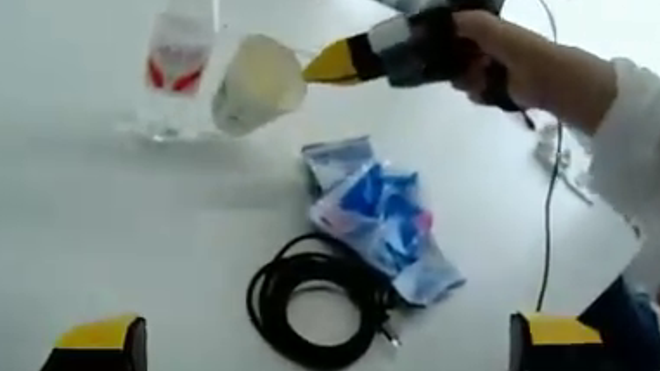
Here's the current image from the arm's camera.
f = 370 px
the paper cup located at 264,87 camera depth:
0.295 m.
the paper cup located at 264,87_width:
0.063 m.
